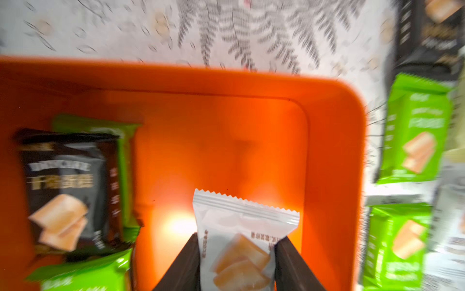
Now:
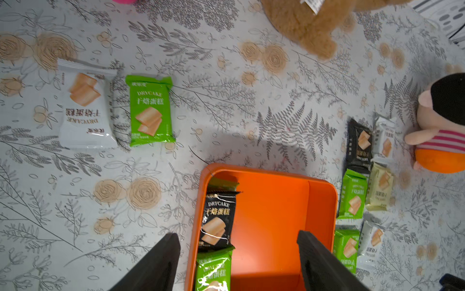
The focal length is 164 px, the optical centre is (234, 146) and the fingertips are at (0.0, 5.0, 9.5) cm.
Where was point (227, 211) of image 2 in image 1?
[86, 180]
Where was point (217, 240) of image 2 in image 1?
[73, 241]
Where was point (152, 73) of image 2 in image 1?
out of view
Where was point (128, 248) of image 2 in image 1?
out of view
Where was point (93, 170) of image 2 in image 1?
out of view
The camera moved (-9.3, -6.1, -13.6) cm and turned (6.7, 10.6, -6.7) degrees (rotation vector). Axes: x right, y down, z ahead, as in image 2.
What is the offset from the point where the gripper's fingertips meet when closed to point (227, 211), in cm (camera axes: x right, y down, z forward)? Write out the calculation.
Match in image 1: (86, 180)
Lens distortion: small
Corrected for the turn = (86, 180) rotated by (-6.7, -10.6, 6.7) degrees = (7, 187)
Shift in x = 7 - 227 = -220 px
Pixels from centre = 7 - 234 = -227 px
Depth = (focal length · move right - pixels from centre · move ahead) / shift = (164 · (-9.3) - (-227) · (-13.6)) / (-220) = (-1525.2 - 3087.2) / (-220) = -4612.4 / (-220) = 21.0 cm
Right of the camera ≈ -1.0 cm
Down from the camera ≈ 7.8 cm
Offset = (right, down, depth) - fingertips = (-1.0, 7.8, 21.0) - (0.0, 5.0, 9.5) = (-1.0, 2.8, 11.5) cm
Between the fingers? no
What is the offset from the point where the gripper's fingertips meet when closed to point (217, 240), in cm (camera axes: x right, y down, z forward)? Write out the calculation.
Match in image 1: (73, 241)
Lens distortion: small
Corrected for the turn = (73, 241) rotated by (-6.7, -10.6, 6.7) degrees = (-38, 270)
Shift in x = -38 - 217 = -255 px
Pixels from centre = -38 - 234 = -272 px
Depth = (focal length · move right - pixels from centre · move ahead) / shift = (164 · (-9.3) - (-272) · (-13.6)) / (-255) = (-1525.2 - 3699.2) / (-255) = -5224.4 / (-255) = 20.5 cm
Right of the camera ≈ -2.2 cm
Down from the camera ≈ 11.0 cm
Offset = (right, down, depth) - fingertips = (-2.2, 11.0, 20.5) - (0.0, 5.0, 9.5) = (-2.2, 6.0, 11.0) cm
Between the fingers? no
